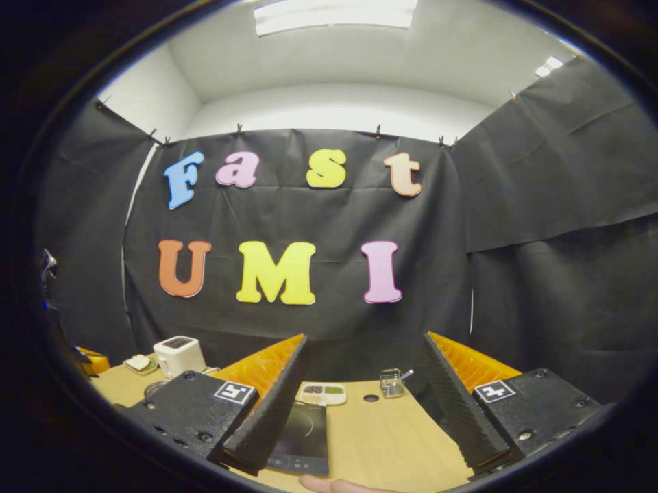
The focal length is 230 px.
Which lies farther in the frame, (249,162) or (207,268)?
(249,162)

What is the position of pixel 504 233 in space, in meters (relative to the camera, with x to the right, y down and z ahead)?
(0.687, -0.066, 0.673)

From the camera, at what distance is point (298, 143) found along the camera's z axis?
109.7cm

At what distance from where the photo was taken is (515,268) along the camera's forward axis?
601 mm

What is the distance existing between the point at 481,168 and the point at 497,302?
0.724 meters

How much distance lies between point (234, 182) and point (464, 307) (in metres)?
1.322

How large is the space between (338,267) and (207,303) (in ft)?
2.163

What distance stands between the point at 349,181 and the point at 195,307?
1028 millimetres

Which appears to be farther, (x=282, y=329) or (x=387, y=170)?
(x=387, y=170)

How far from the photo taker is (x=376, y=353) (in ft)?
2.825

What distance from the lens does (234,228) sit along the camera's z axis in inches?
38.70

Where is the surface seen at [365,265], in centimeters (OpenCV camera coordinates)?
(15.9, 9.3, 95.0)

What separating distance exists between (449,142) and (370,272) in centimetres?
109.2

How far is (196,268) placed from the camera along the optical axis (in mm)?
916

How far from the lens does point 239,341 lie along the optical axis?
87.4 cm

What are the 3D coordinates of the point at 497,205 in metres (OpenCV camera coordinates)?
(0.698, -0.205, 0.718)

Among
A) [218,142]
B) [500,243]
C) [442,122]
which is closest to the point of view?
[500,243]

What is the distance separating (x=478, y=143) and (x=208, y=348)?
1.778 m

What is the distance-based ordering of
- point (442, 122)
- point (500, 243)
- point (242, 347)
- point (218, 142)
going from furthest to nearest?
point (442, 122) > point (218, 142) > point (242, 347) > point (500, 243)

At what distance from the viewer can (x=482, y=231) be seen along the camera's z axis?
0.808 metres

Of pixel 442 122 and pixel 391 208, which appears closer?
pixel 391 208

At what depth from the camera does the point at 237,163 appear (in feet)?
3.397

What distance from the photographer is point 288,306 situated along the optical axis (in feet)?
3.029
